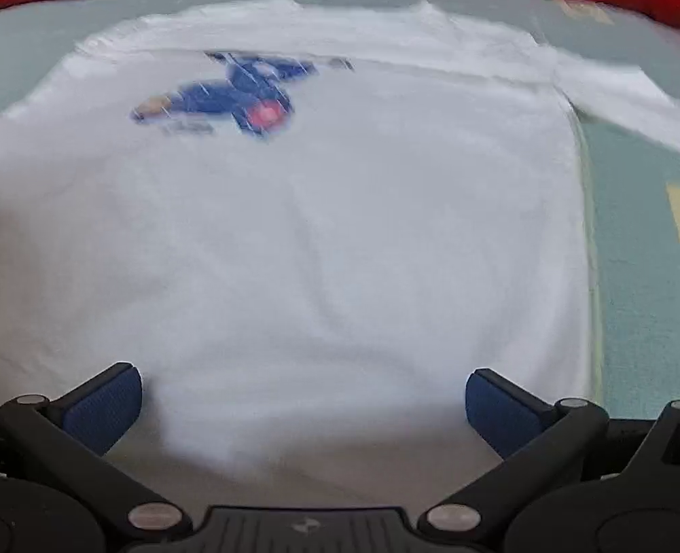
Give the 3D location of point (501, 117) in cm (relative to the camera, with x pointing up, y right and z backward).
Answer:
(9.8, 10.2, -29.5)

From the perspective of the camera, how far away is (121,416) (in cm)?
11.9

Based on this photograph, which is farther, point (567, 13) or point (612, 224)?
point (567, 13)

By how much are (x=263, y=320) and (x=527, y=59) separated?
1.106 ft

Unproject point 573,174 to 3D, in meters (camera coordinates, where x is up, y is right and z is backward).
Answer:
(0.054, 0.126, -0.249)

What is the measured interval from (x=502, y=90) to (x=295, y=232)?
8.03 inches

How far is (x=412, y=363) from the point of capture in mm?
167

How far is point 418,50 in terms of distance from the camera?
0.376 meters

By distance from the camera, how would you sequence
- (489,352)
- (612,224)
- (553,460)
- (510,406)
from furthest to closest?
(612,224) > (489,352) > (510,406) > (553,460)

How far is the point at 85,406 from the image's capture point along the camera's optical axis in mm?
99

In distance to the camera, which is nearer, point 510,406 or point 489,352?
point 510,406

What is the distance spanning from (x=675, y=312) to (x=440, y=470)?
0.430ft

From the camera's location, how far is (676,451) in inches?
2.95

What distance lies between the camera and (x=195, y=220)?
0.219 meters

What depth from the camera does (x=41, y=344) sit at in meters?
0.167

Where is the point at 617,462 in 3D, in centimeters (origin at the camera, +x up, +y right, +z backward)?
(-3.7, 5.5, -8.4)

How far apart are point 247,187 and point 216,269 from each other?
55 millimetres

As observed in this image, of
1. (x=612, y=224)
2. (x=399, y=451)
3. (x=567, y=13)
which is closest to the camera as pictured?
(x=399, y=451)

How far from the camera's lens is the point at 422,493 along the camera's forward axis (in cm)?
13.3

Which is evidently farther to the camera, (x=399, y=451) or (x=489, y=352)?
(x=489, y=352)

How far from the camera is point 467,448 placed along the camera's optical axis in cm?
14.3

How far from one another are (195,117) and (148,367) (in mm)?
179

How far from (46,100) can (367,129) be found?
258mm
